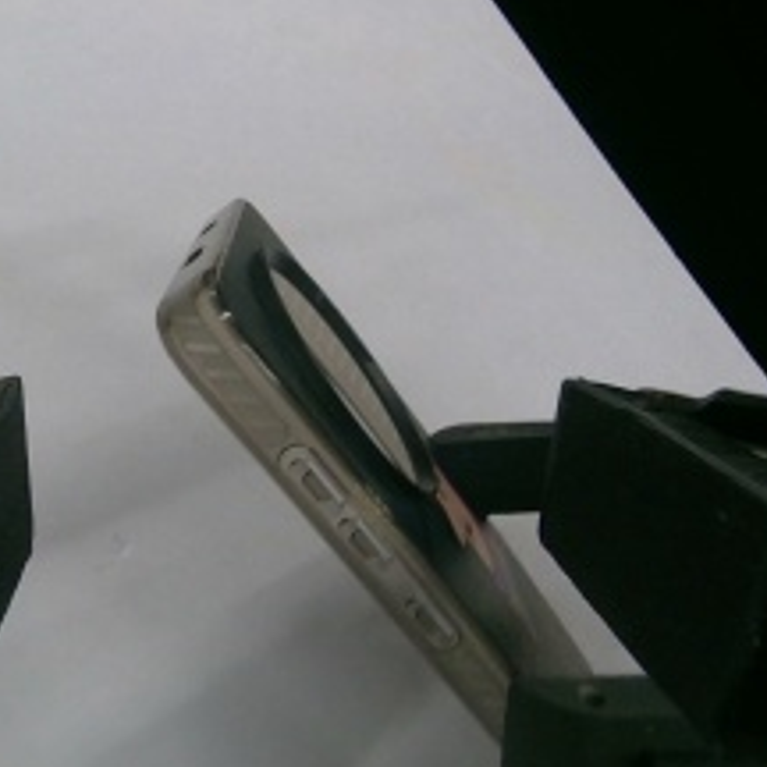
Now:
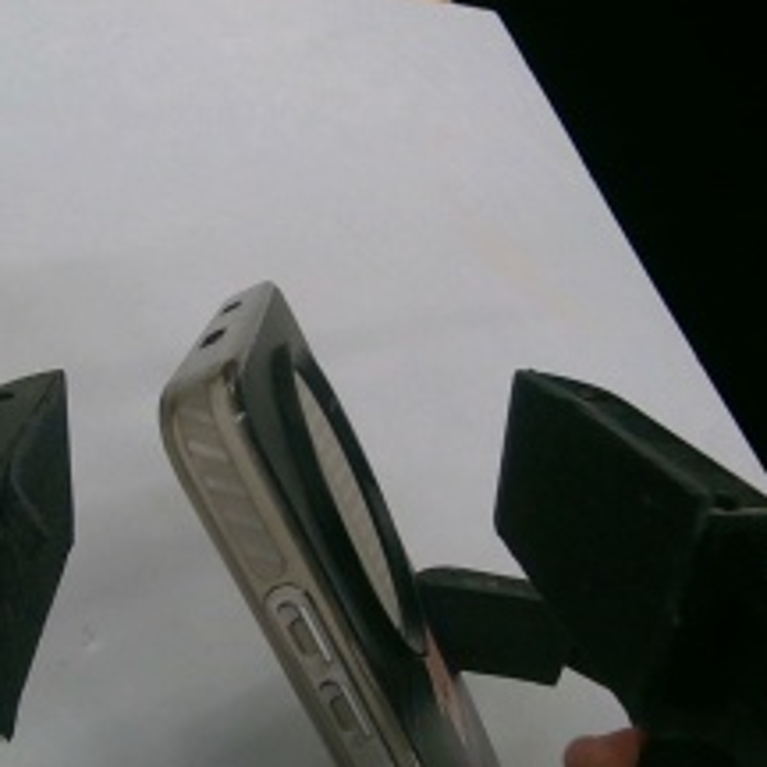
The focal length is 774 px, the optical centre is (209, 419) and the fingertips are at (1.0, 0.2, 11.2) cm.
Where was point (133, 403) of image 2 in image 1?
[137, 324]
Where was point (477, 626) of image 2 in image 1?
[493, 471]
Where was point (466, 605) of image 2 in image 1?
[481, 455]
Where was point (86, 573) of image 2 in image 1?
[110, 488]
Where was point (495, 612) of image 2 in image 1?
[507, 454]
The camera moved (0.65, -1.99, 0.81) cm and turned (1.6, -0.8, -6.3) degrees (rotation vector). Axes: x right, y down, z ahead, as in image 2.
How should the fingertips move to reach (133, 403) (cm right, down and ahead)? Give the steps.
Same point in image 1: (137, 324)
Lens distortion: small
Corrected for the turn = (137, 324) rotated by (-1.6, 0.8, 6.3) degrees = (158, 339)
Shift in y = 339 - 403 = -64 px
Pixels from centre = 339 - 419 = -80 px
Depth = (focal length × move down - pixels from centre × move ahead) / shift = (774 × (-1.99) - (-80) × 0.81) / (-64) = (-1540.26 - (-64.8)) / (-64) = -1475.46 / (-64) = 23.1 cm
Right of the camera = (x - centre x) × depth / focal length = (133 - 209) × 23.1 / 774 = -2.3 cm
Down from the camera = (y - centre y) × depth / focal length = (403 - 419) × 23.1 / 774 = -0.5 cm
From the fingertips = (right, down, depth) - fingertips = (-2.3, -0.5, 23.1) - (1.0, 0.2, 11.2) = (-3.3, -0.7, 11.9) cm
Would the fingertips close on that exact spot? no
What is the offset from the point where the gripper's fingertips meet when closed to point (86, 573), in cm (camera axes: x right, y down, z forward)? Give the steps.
Same point in image 1: (110, 488)
Lens distortion: small
Corrected for the turn = (110, 488) rotated by (-1.6, 0.8, 6.3) degrees = (113, 499)
Shift in y = 499 - 573 = -74 px
Pixels from centre = 499 - 419 = 80 px
Depth = (focal length × move down - pixels from centre × move ahead) / shift = (774 × (-1.99) - 80 × 0.81) / (-74) = (-1540.26 - 64.8) / (-74) = -1605.06 / (-74) = 21.7 cm
Right of the camera = (x - centre x) × depth / focal length = (86 - 209) × 21.7 / 774 = -3.4 cm
Down from the camera = (y - centre y) × depth / focal length = (573 - 419) × 21.7 / 774 = 4.3 cm
From the fingertips = (right, down, depth) - fingertips = (-3.4, 4.3, 21.7) - (1.0, 0.2, 11.2) = (-4.4, 4.1, 10.5) cm
Would the fingertips close on that exact spot? no
